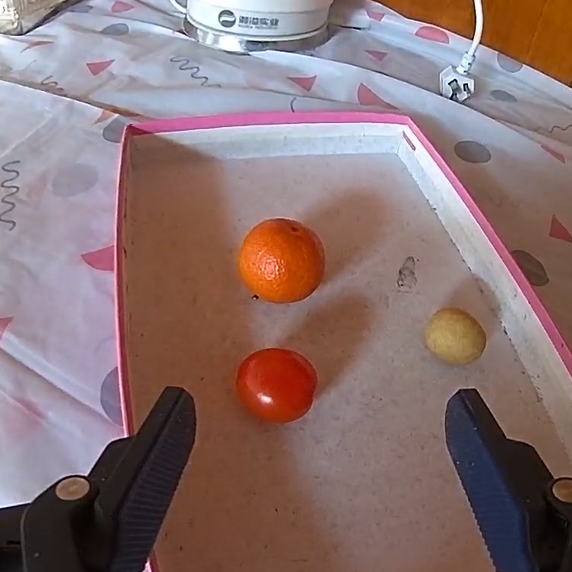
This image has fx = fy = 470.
The gripper is over the red tomato at (x=275, y=385) and must go to the small yellow fruit at (x=455, y=336). Which way across the image should it move, right or left?
Right

Imagine a barrier running down the left edge of the frame. Which would be nearer to it sideways, the red tomato at (x=275, y=385) or the small yellow fruit at (x=455, y=336)?
The red tomato

